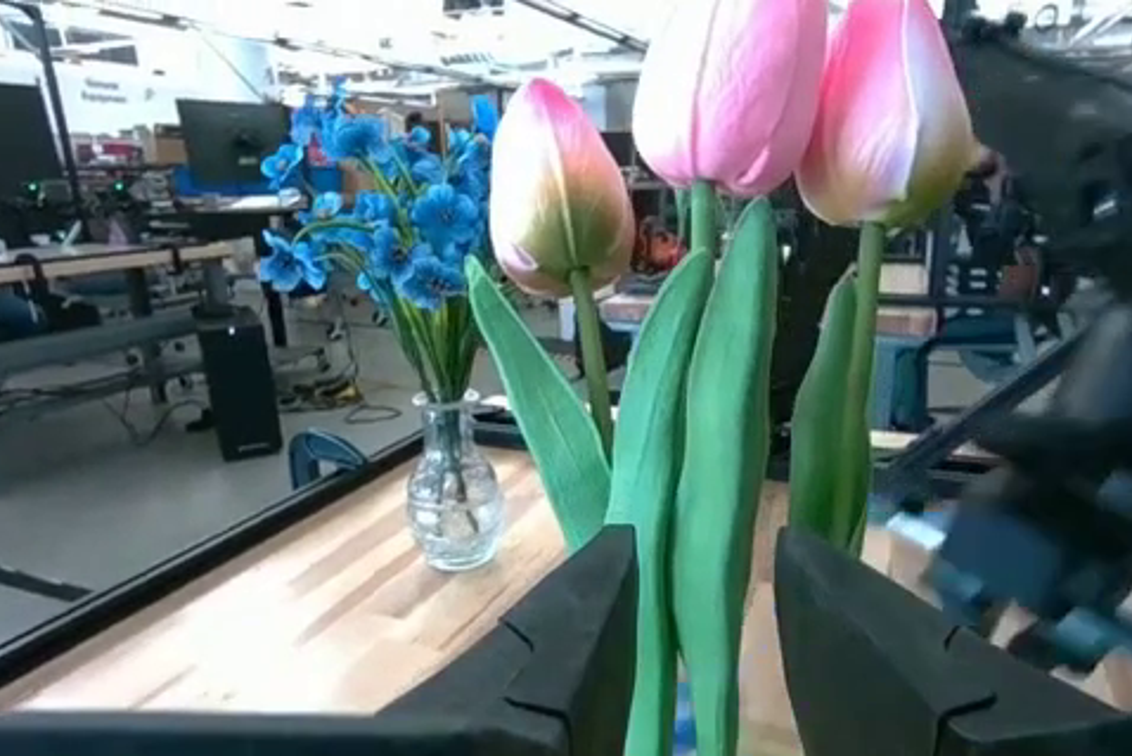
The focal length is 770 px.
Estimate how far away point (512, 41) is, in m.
4.795
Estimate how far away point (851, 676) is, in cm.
7.7
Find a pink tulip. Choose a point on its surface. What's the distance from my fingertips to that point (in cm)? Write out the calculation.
Where the fingertips would meet: at (715, 568), depth ≈ 11.0 cm
Pink tulip: at (725, 98), depth ≈ 13.2 cm
Ahead = object depth − fingertip depth = 13.2 − 11.0 = 2.2 cm
Right of the fingertips ≈ 0.4 cm
Down from the fingertips ≈ -7.7 cm
Straight-line distance = √(ahead² + right² + down²) = √(2.2² + 0.4² + (-7.7)²) = 8.0 cm
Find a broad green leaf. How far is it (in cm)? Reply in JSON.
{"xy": [557, 430], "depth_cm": 14.6}
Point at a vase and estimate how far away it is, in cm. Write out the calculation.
Pixel: (453, 484)
Opposite edges: (410, 481), (496, 481)
Size in pixels = 496 − 410 = 86 px
Real size ≈ 6.0 cm
Distance = focal length × real size / size in pixels = 770 × 6.0 / 86 = 53.7 cm
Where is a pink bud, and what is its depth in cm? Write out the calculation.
Pixel: (562, 214)
Opposite edges: (491, 186), (624, 186)
Size in pixels = 624 − 491 = 133 px
Real size ≈ 2.7 cm
Distance = focal length × real size / size in pixels = 770 × 2.7 / 133 = 15.6 cm
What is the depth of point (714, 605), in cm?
12.9
